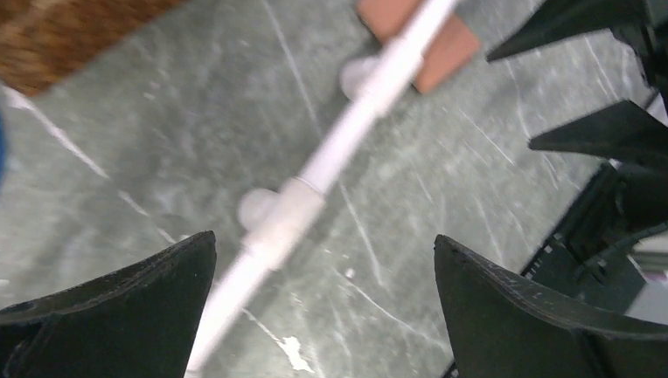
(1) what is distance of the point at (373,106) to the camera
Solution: 11.8 inches
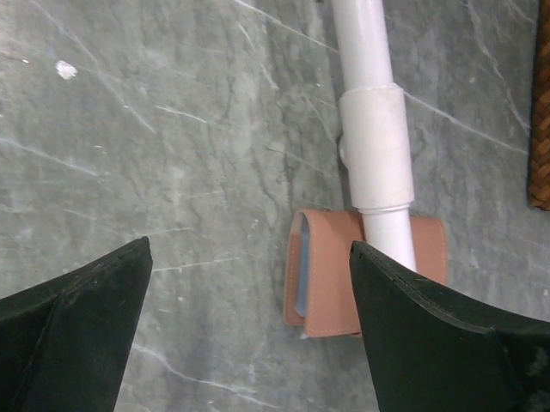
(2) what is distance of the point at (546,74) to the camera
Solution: 11.2 inches
